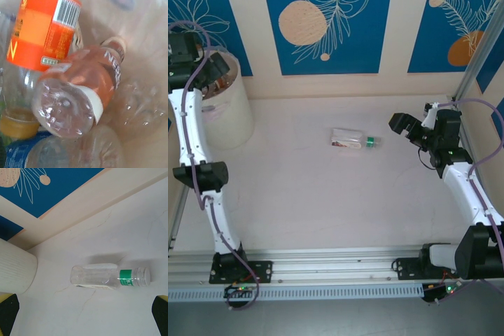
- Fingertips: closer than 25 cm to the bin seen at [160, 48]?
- yep
